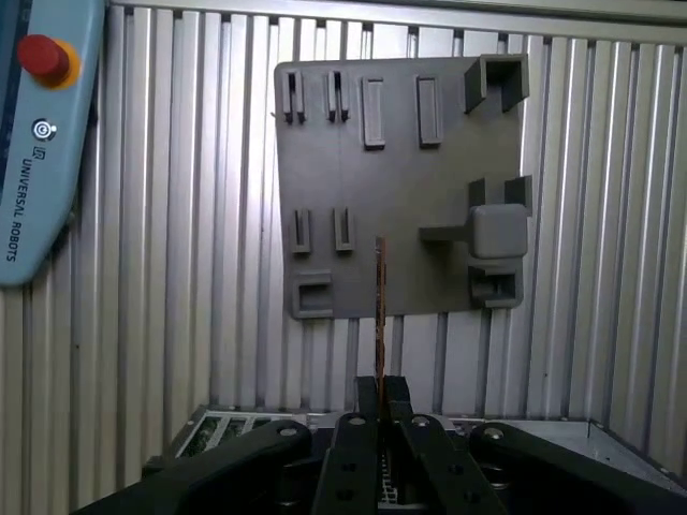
Query: What's the depth of the tray seen at x=397, y=161 in this frame? Use a full sentence.
Result: As far as I can tell, the tray seen at x=397, y=161 is 14 inches from the camera.
Query: Checking: how far is the teach pendant seen at x=43, y=141 from my camera right now? Use a full sentence.
Result: Relative to the camera, the teach pendant seen at x=43, y=141 sits at a depth of 12 inches.
Query: Along the viewing direction, how far away is pixel x=648, y=155? Use a full sentence.
Result: From where the picture was taken, pixel x=648, y=155 is about 15 inches away.
Query: What distance separates pixel x=252, y=284 from the camera? Use a full sentence.
Result: Seen from the camera, pixel x=252, y=284 lies at a depth of 14 inches.
Query: What's the depth of pixel x=418, y=357 in this frame? Use a full sentence.
Result: From the viewpoint of this photo, pixel x=418, y=357 is 15 inches away.
Query: How far away from the viewer does pixel x=64, y=393 sit? Tell me briefly.
Result: Along the camera's viewing axis, pixel x=64, y=393 is 14 inches out.
